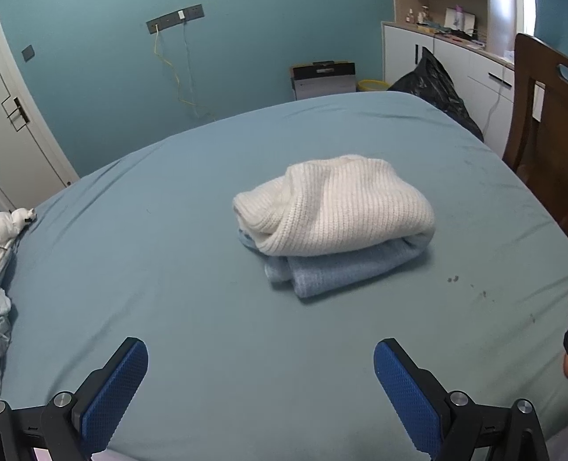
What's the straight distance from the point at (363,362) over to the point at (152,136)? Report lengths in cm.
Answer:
199.2 centimeters
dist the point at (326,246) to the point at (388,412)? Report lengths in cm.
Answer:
26.5 centimeters
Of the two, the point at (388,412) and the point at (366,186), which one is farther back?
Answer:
The point at (366,186)
